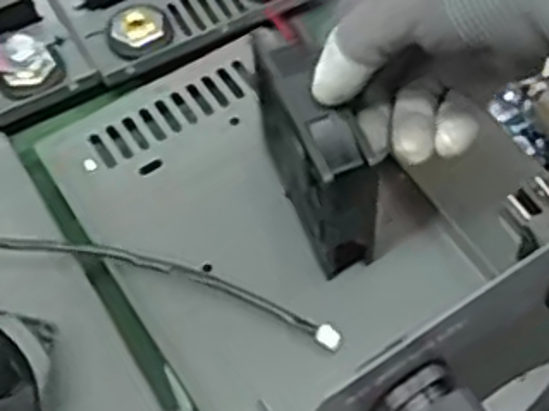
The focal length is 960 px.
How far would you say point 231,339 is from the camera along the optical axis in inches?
17.85

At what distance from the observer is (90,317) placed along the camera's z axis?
460mm

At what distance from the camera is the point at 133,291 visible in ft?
1.527

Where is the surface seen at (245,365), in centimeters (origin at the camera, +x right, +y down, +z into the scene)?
(-1.3, 7.3, 44.9)

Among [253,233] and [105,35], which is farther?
[105,35]

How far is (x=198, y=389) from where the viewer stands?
44.4 cm

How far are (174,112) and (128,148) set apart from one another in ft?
0.110

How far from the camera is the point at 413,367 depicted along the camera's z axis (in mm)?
254

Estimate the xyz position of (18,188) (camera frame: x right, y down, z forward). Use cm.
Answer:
(-13.1, -0.9, 50.5)

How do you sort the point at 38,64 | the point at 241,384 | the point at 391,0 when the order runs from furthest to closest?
the point at 38,64
the point at 241,384
the point at 391,0

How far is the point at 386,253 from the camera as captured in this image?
1.586ft

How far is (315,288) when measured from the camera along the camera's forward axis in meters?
0.475

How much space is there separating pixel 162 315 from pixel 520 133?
291 mm

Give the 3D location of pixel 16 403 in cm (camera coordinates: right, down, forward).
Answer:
(-10.8, 8.3, 42.3)

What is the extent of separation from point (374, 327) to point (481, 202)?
0.090 meters

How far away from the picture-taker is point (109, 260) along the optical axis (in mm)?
472

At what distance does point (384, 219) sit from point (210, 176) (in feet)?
0.312

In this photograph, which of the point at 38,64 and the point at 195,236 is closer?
the point at 195,236

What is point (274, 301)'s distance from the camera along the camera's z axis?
0.472 metres

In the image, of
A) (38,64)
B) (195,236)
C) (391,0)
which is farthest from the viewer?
(38,64)

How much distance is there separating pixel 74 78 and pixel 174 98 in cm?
5.8

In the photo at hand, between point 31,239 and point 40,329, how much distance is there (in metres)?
0.051
